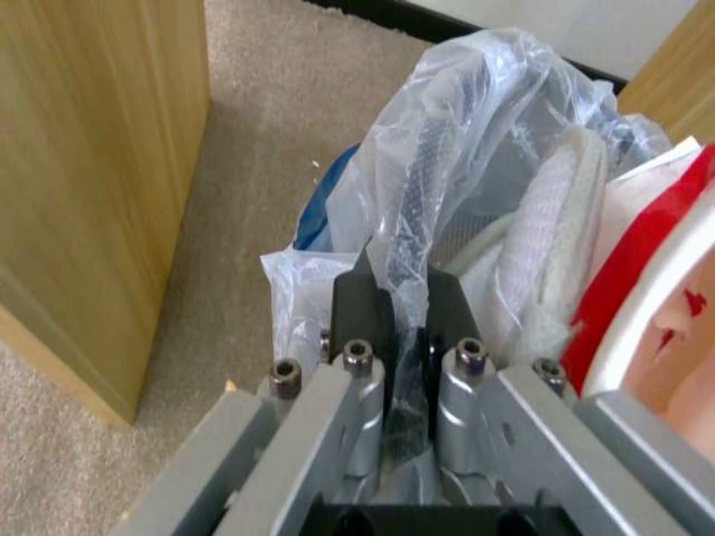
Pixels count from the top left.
Pixel (173, 99) is at a depth of 16 inches.
Pixel (167, 266) lies at roughly 17 inches from the camera.
Of pixel (234, 260) and pixel (337, 385), the camera is farther from pixel (234, 260).
The distance from the camera to pixel (205, 155) exceeds that to pixel (122, 62) by 9 inches.
A string stretched from pixel (26, 431) to pixel (234, 260) would measure 10 inches.
From the viewpoint of this photo, pixel (26, 431) is 14 inches away.
